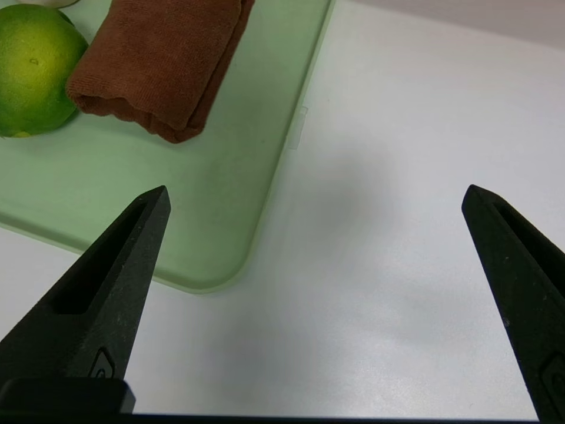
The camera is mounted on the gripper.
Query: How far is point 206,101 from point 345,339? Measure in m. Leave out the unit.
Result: 0.180
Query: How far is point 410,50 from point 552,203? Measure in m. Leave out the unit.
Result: 0.137
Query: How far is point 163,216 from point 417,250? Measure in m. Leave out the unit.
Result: 0.181
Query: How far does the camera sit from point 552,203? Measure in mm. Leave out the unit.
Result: 243
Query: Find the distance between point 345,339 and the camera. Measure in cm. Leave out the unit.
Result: 23.9
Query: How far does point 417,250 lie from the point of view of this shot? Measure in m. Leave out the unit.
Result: 0.244
